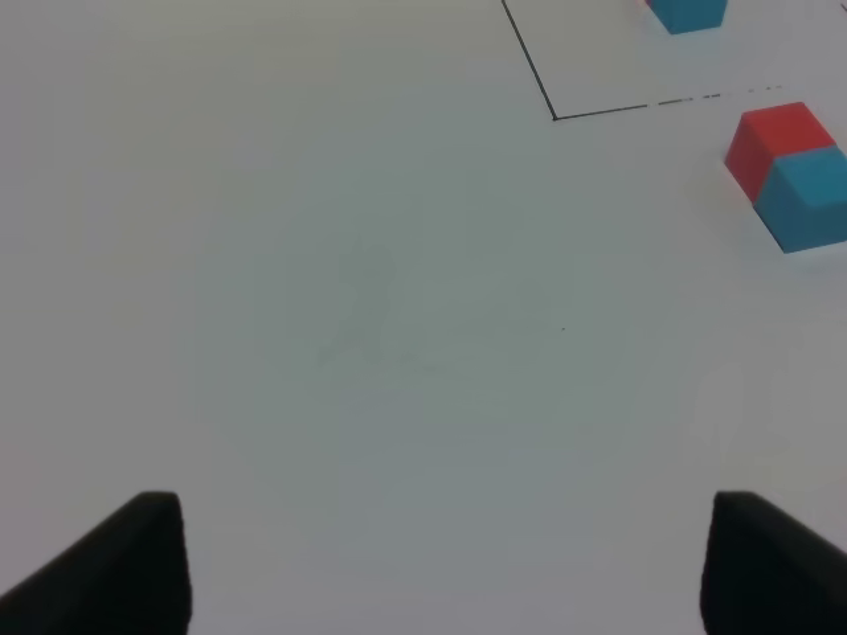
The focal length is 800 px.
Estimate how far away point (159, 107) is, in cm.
56.9
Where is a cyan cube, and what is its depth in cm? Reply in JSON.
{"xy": [801, 204], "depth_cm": 43.0}
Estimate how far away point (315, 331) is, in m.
0.43
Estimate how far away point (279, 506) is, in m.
0.36
